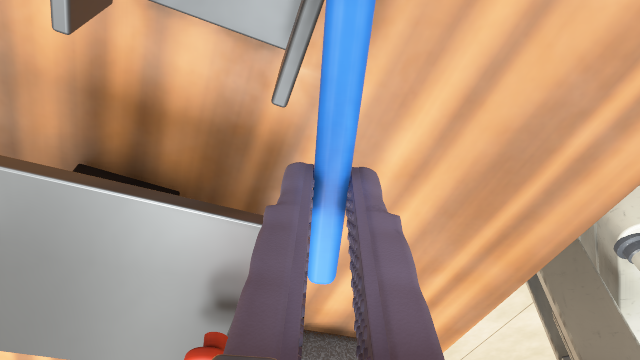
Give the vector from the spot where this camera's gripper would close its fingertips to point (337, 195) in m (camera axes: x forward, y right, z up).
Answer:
(-0.012, 0.002, -0.004)

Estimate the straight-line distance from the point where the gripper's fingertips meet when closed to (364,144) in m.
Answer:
0.137

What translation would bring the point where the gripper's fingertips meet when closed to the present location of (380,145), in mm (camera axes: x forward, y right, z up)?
(131, 40, 27)

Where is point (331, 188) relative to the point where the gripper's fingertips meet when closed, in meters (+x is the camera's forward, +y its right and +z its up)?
(-0.014, 0.000, -0.002)

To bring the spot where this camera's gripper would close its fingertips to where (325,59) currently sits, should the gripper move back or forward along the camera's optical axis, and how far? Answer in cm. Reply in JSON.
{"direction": "back", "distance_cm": 4.4}

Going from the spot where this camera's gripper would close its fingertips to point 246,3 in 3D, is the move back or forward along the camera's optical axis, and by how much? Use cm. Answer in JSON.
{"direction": "forward", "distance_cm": 5.8}

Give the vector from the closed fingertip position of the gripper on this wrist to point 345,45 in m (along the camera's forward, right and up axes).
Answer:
(-0.049, 0.003, 0.040)

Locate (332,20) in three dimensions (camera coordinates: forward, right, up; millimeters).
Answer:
(116, 4, 45)

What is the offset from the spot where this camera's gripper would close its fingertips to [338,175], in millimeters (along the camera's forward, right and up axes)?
(-18, 3, 3)

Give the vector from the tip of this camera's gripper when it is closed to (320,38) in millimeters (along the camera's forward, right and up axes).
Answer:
(82, -4, 88)

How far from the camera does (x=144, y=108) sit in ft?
0.945

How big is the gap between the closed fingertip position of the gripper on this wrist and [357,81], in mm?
53

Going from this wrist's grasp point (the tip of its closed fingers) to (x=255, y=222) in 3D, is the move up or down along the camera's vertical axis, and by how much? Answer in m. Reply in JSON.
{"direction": "down", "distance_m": 0.024}

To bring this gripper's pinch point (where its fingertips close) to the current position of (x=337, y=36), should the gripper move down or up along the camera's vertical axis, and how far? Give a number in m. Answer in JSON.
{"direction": "up", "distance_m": 0.043}

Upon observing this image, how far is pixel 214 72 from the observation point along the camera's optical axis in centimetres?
26.8

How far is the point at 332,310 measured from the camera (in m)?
0.440

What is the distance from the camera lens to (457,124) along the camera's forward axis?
0.285m

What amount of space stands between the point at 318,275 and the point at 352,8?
11.8cm
